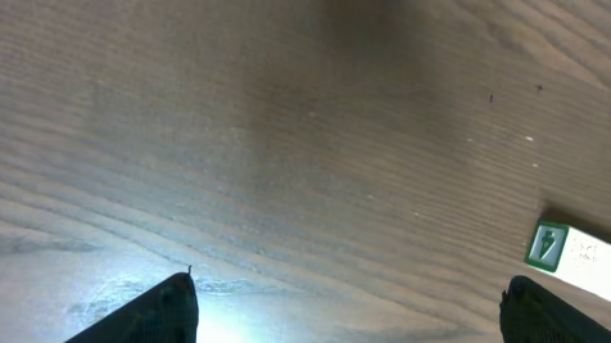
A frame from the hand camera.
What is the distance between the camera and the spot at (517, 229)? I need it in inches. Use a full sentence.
The range from the camera to the spot at (517, 229) is 10.2 inches.
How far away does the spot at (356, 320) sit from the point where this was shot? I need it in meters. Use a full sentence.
The spot at (356, 320) is at a depth of 0.244 meters.
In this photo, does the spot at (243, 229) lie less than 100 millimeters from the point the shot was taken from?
No.
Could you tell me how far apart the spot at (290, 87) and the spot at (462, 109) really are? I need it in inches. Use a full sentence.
The real-world distance between the spot at (290, 87) and the spot at (462, 109) is approximately 4.3 inches.
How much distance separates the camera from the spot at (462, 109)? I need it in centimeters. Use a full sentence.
The distance from the camera to the spot at (462, 109) is 25.3 centimeters.
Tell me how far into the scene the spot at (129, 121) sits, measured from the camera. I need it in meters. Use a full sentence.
The spot at (129, 121) has a depth from the camera of 0.227 meters.
